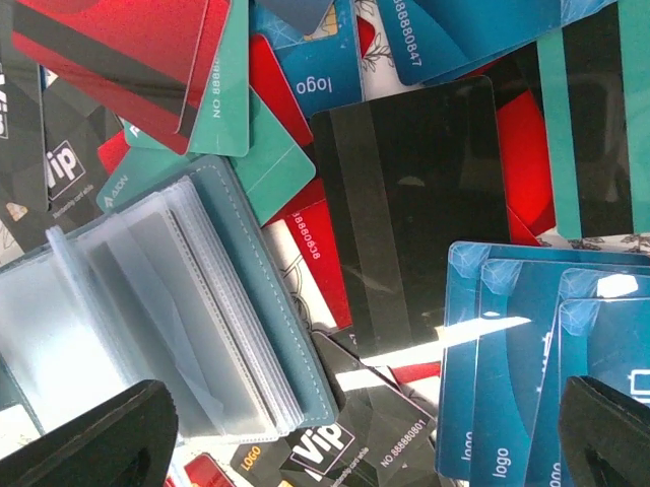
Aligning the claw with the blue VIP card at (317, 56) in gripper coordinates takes 1.7 centimetres left and 6.8 centimetres up.
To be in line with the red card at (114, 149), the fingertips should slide 9.8 centimetres left.
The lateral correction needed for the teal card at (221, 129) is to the left.
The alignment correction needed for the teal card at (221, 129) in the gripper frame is 4.9 centimetres left and 4.6 centimetres up.
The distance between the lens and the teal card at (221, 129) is 14.1 centimetres.
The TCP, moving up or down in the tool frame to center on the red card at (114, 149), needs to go 3.5 centimetres up.
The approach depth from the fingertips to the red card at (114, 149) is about 8.8 centimetres.
